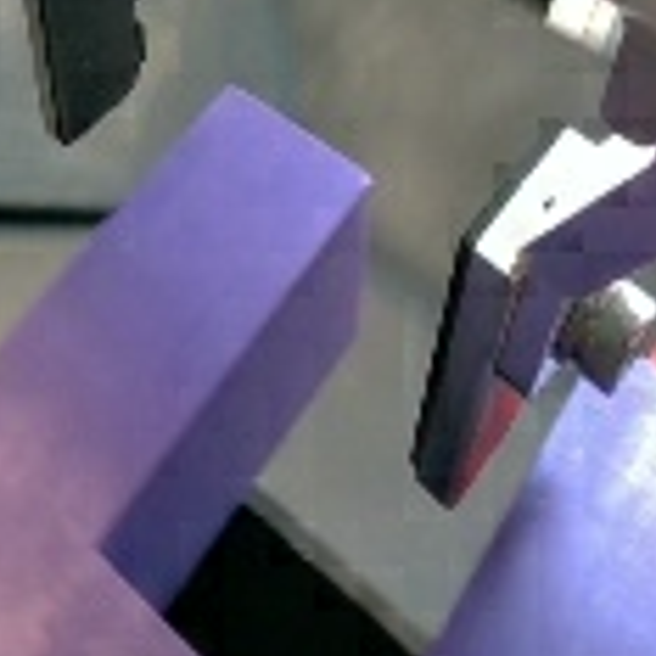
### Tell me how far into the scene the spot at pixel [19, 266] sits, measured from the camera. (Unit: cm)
Estimated at 31.8 cm.

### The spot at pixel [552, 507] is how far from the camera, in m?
Its depth is about 0.167 m.

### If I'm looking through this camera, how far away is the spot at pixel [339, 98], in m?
0.601 m from the camera.

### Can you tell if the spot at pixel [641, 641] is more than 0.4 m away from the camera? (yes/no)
no

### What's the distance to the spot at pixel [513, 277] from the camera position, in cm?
15.6 cm or so.

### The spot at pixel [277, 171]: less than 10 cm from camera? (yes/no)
no

